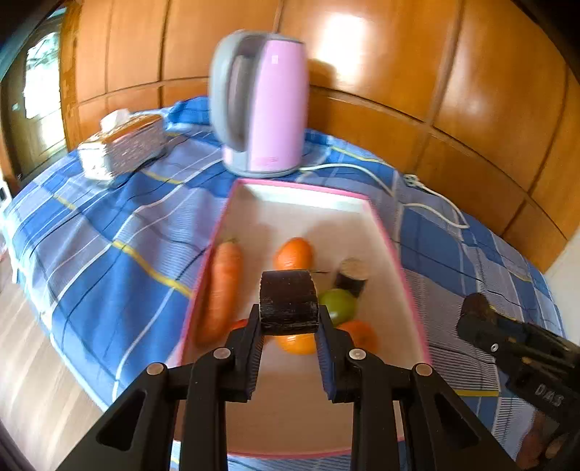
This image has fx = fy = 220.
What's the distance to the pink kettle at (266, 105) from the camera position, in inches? 10in
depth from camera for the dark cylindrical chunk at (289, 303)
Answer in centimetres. 10cm
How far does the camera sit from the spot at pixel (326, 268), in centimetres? 23cm
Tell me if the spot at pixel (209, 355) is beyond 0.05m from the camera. yep
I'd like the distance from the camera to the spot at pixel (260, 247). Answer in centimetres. 24cm
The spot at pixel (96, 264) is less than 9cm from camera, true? nope
